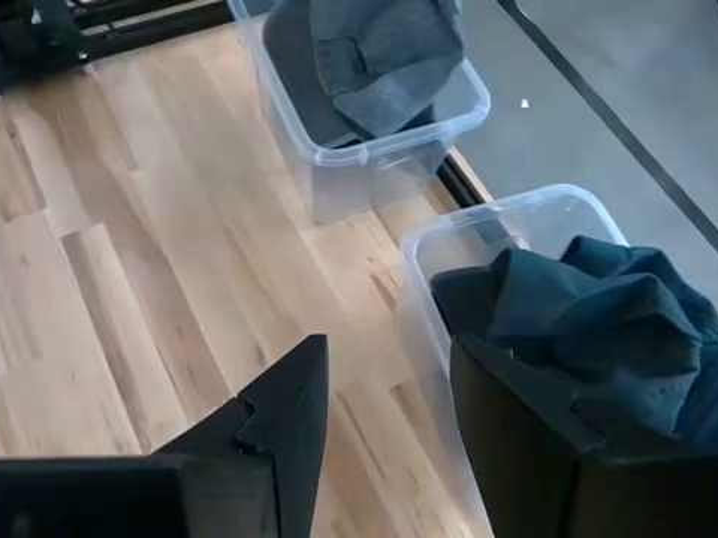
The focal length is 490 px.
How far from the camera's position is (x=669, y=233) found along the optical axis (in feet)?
5.49

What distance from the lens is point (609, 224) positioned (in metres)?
0.41

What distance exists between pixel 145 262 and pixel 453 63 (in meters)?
0.36

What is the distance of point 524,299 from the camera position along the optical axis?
0.32 meters

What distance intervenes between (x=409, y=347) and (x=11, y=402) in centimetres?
37.0

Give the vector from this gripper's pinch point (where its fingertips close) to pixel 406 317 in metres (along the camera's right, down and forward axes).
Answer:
(0.038, 0.030, 0.381)

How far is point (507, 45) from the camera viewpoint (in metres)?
1.98

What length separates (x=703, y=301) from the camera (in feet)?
1.13

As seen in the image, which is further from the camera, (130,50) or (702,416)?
(130,50)

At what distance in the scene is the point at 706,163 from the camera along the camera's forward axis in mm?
1830

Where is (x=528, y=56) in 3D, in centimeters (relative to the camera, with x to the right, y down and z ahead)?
(68.9, -86.6, 196.9)

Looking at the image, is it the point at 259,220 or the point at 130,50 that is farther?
the point at 130,50

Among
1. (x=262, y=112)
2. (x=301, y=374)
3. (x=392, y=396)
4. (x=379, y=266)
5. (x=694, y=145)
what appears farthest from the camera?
(x=694, y=145)

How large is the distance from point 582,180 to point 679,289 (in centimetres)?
153.1

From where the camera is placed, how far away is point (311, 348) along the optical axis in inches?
3.82

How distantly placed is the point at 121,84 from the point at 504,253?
1.676ft

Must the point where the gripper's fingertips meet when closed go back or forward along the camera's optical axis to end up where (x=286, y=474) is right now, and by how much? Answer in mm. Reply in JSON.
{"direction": "back", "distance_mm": 45}

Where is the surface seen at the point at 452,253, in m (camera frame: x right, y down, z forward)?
(0.079, -0.013, 0.414)

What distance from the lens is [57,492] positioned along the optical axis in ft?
0.11

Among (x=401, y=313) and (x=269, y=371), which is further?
(x=401, y=313)

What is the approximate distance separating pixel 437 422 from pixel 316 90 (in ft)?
1.25

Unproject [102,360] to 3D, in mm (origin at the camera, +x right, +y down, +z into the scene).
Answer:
(-242, 87, 450)

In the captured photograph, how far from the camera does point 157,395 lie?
1.460 ft

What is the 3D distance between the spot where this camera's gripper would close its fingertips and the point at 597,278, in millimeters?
253

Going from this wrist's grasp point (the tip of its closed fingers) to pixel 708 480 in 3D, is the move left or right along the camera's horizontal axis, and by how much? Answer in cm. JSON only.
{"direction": "right", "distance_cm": 2.0}

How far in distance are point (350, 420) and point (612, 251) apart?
27.0cm

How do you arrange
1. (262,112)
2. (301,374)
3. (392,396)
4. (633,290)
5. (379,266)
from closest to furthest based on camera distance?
(301,374) → (633,290) → (392,396) → (379,266) → (262,112)
